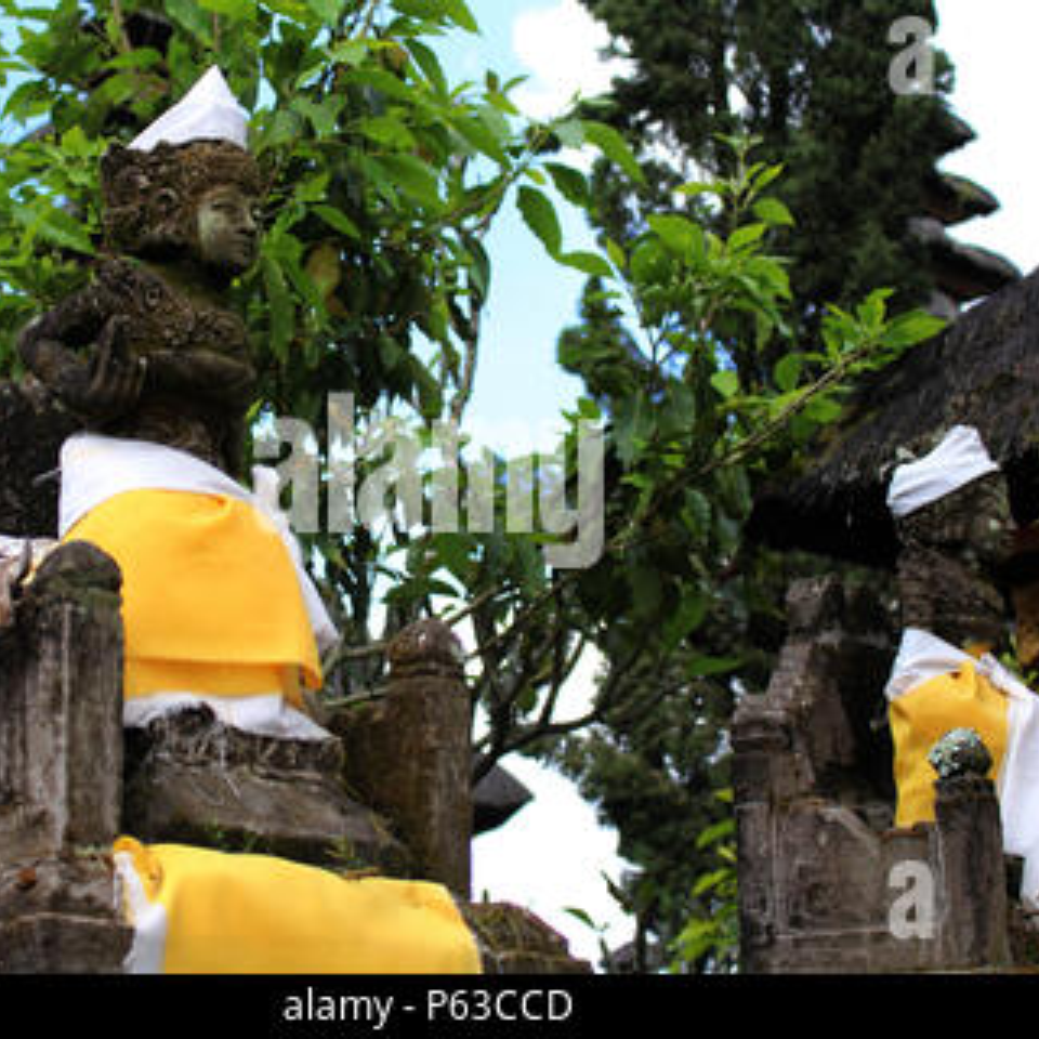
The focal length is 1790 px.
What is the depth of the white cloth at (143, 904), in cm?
350.4
